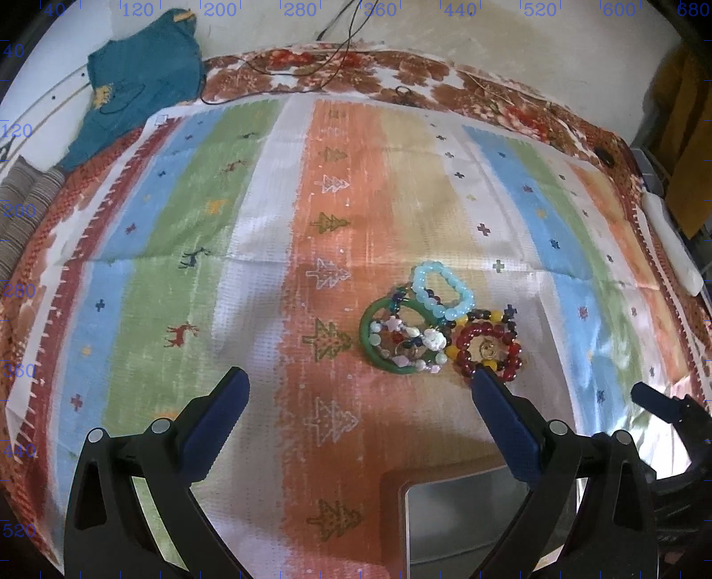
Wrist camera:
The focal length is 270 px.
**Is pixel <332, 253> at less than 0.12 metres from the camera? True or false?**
false

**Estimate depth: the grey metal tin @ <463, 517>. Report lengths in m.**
0.124

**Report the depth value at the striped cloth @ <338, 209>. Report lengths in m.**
0.303

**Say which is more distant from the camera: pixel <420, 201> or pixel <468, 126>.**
pixel <468, 126>

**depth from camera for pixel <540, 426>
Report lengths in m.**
0.064

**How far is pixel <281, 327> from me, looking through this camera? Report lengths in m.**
0.227

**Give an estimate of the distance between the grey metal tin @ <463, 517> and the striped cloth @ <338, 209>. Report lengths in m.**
0.314

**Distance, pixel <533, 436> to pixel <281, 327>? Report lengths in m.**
0.205

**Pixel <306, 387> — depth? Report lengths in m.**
0.205

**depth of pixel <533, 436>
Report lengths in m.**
0.061

